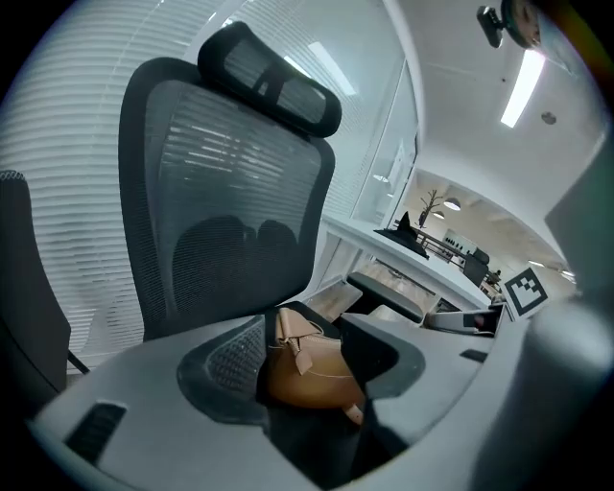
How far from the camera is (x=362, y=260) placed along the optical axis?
1.97 metres

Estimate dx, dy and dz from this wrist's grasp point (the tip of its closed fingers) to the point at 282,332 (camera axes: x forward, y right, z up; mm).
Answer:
(52, -37, -53)

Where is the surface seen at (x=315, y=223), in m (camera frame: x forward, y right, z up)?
(0.459, 0.029, 0.070)

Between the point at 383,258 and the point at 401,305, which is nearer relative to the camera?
the point at 401,305

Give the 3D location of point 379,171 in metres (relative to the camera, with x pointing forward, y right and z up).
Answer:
(1.105, 0.638, 0.650)

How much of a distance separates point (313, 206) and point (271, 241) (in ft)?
0.59

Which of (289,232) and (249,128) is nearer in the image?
(249,128)

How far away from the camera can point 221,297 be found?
11.02 inches

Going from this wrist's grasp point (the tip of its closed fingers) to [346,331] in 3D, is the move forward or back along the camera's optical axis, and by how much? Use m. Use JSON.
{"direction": "back", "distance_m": 0.028}

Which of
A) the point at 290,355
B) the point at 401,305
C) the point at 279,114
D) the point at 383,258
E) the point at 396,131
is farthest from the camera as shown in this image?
the point at 396,131

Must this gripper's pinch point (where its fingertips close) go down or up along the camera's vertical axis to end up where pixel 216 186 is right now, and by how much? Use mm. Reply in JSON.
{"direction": "up", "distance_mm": 162}

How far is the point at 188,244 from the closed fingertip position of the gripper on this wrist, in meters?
0.24

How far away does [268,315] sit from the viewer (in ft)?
1.47

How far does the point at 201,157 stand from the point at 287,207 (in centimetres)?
22.5

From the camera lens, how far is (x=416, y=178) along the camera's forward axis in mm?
2727

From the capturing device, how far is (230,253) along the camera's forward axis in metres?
0.28

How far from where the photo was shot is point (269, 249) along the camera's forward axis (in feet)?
1.15

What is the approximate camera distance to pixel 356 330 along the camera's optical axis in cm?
7.3

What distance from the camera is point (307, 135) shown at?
0.36 m

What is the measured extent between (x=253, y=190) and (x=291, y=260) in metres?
0.22

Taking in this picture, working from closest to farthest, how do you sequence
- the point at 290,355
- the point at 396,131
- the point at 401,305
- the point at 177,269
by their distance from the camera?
the point at 290,355
the point at 177,269
the point at 401,305
the point at 396,131

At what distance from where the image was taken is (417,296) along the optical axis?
2199 mm

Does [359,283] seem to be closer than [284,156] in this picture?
No

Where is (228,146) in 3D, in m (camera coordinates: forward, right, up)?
(0.227, -0.147, 0.191)

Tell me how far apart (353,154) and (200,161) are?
0.81 m

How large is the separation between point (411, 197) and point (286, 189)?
3.84 m

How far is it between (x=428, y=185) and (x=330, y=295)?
11.297 feet
